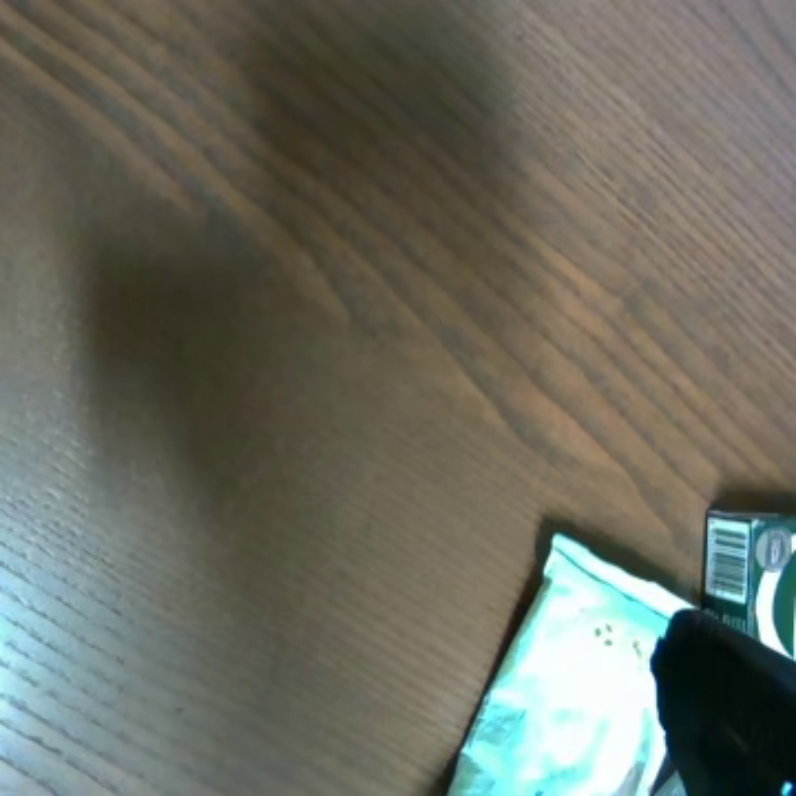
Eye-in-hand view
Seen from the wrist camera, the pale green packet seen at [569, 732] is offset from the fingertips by 89 mm right.
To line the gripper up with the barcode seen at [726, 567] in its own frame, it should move 165 mm right and 110 mm down.
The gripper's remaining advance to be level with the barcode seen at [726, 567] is 152 mm.
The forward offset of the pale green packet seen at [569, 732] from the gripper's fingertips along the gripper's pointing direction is 96 mm.
